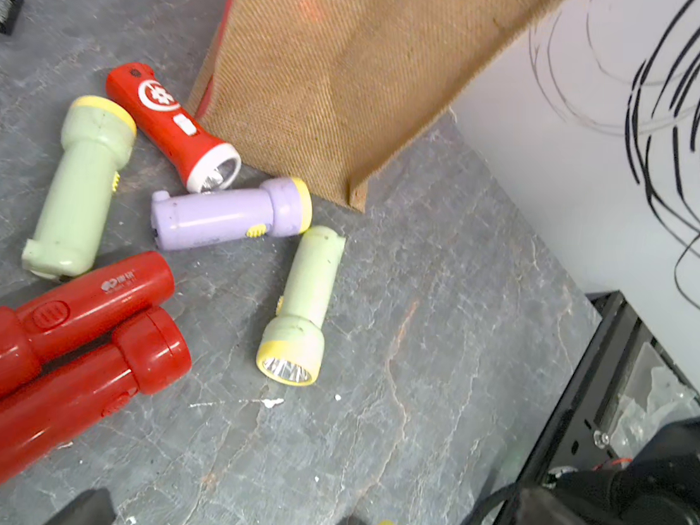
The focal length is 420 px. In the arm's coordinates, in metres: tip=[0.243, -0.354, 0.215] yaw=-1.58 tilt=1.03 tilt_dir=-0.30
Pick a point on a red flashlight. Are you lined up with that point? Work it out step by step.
Red flashlight: pixel (0, 345)
Spot straight below the gripper: (170, 508)
Error right in the image: about -0.102 m
Error up in the image: about 0.069 m
Image right, in the arm's axes = (cos(yaw), sin(yaw)) = (cos(-1.58), sin(-1.58)) = (-0.009, -1.000)
Image up, in the arm's axes = (-sin(yaw), cos(yaw)) = (1.000, -0.009)
Move = error right * image right + error up * image up = -0.102 * (-0.009, -1.000) + 0.069 * (1.000, -0.009) = (0.070, 0.101) m
Goal = tip + move = (0.243, -0.354) + (0.070, 0.101) = (0.313, -0.253) m
Length of the move = sqrt(0.070^2 + 0.101^2) = 0.123 m
Lined up (within 0.02 m)? 0.123 >= 0.02, so no
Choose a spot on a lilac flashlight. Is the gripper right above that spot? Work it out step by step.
Lilac flashlight: pixel (215, 216)
Spot straight below the gripper: (170, 508)
Error right in the image: about -0.001 m
Error up in the image: about 0.178 m
Image right, in the arm's axes = (cos(yaw), sin(yaw)) = (cos(-1.58), sin(-1.58)) = (-0.009, -1.000)
Image up, in the arm's axes = (-sin(yaw), cos(yaw)) = (1.000, -0.009)
Move = error right * image right + error up * image up = -0.001 * (-0.009, -1.000) + 0.178 * (1.000, -0.009) = (0.178, -0.001) m
Goal = tip + move = (0.243, -0.354) + (0.178, -0.001) = (0.421, -0.355) m
Length of the move = sqrt(0.178^2 + (-0.001)^2) = 0.178 m
Lined up (within 0.02 m)? 0.178 >= 0.02, so no
